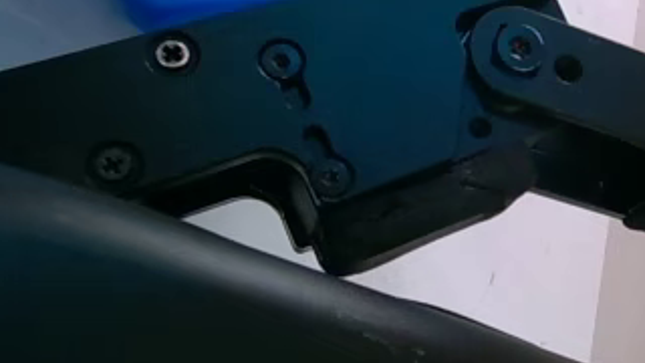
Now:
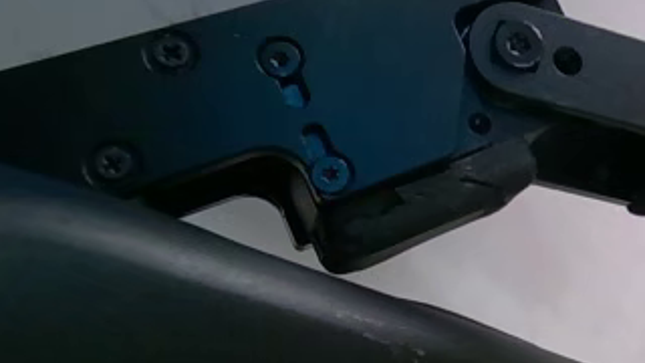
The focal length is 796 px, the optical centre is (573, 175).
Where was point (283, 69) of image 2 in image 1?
on the gripper
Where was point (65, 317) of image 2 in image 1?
on the gripper
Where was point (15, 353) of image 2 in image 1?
on the gripper
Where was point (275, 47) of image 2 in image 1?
on the gripper
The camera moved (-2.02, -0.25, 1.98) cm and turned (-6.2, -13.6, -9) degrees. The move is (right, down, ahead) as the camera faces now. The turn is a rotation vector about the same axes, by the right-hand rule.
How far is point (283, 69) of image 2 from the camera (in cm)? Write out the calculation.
Same point in image 1: it moves with the camera, so can't triangulate
Estimated depth ≈ 7.7 cm
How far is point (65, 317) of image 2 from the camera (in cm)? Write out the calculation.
Same point in image 1: it moves with the camera, so can't triangulate
Estimated depth ≈ 5.1 cm
